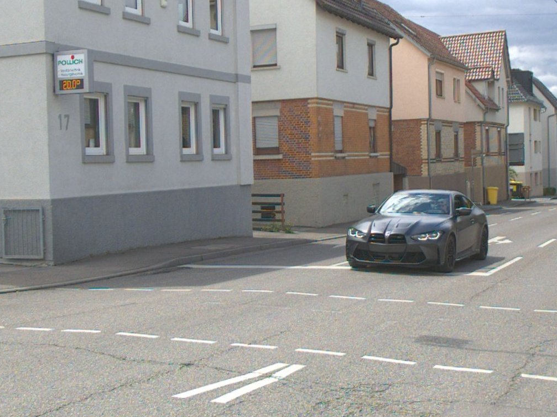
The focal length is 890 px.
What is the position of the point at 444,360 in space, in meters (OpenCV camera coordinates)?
(1.47, 1.28, 7.94)

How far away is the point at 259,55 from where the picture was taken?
3182cm

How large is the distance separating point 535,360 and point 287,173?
78.5 feet

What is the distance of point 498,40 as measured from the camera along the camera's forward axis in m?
62.3

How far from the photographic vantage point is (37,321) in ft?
34.0

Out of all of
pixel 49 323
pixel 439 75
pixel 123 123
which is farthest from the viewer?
pixel 439 75

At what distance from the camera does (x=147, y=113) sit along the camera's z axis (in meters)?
21.0

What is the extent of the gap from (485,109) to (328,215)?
1118 inches

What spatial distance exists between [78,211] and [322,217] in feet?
46.2

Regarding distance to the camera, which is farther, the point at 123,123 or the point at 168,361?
the point at 123,123

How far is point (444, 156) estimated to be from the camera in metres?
48.1

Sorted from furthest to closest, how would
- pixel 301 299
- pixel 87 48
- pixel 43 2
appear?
pixel 87 48 → pixel 43 2 → pixel 301 299

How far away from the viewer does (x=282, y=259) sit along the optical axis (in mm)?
18902

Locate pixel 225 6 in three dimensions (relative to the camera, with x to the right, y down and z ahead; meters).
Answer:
(-1.48, -5.34, 24.60)

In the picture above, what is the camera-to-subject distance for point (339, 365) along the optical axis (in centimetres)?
753

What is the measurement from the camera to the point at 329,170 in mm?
32035

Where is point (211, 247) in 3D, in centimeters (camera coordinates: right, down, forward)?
(-161, 88, 2125)

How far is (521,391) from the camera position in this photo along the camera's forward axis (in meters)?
6.73

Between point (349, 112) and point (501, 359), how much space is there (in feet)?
86.7

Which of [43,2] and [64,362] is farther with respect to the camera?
[43,2]

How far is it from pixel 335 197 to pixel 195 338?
23560mm

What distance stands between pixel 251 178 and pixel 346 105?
916 cm

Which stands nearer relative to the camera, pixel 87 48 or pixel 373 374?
pixel 373 374
